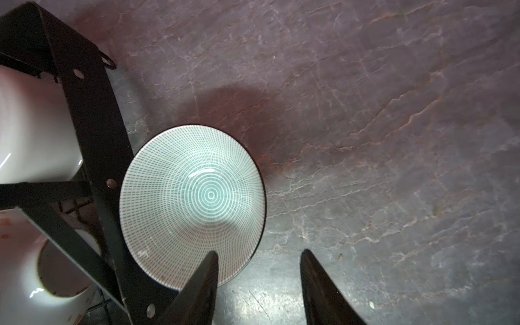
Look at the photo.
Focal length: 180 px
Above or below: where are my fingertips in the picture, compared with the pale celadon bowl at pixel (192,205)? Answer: The fingertips appear below the pale celadon bowl at pixel (192,205) in the picture.
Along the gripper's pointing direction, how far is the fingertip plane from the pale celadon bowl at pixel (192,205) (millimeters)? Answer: 73 mm or so.
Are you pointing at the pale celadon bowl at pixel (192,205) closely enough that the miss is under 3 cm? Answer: No.
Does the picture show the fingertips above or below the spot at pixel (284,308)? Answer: In the picture, the fingertips are above the spot at pixel (284,308).
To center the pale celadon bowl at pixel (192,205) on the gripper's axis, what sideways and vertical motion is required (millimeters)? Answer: Move 58 mm left and 26 mm down.
